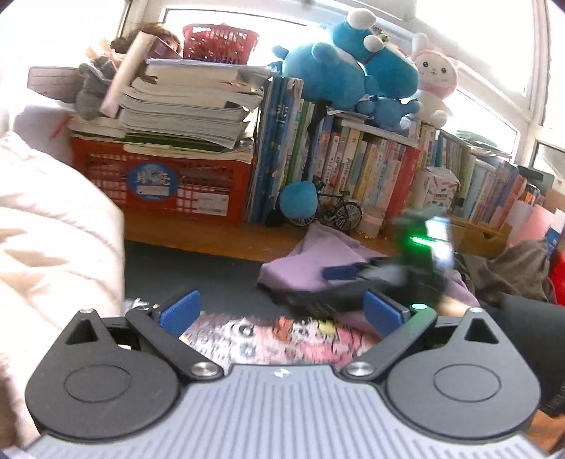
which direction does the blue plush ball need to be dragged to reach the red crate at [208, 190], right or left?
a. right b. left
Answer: b
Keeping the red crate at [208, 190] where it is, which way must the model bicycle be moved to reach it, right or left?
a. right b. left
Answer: b
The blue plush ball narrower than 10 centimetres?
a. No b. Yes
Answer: b
